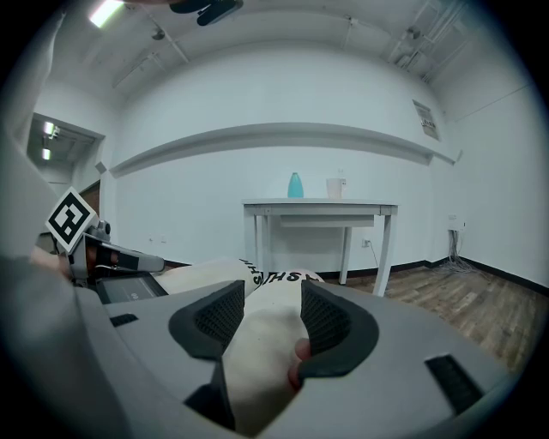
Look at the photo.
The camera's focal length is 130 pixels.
The estimated distance from the teal cup at column 295, row 185 to the white tabletop at column 319, row 205 is 0.156 meters.
The camera's distance to the white tabletop at column 319, row 205 comes out to 0.555 meters.
The teal cup at column 295, row 185 lies at roughly 0.622 meters from the camera.
The estimated depth of the point at column 341, row 147 from the camera is 1.077 meters.
The point at column 345, row 137 appears at a camera distance of 1.062 meters.
The distance from the point at column 308, row 302 to the point at column 186, row 219 is 1.566 meters.
From the viewpoint of this photo, the point at column 346, row 261 is 1.034 meters away.
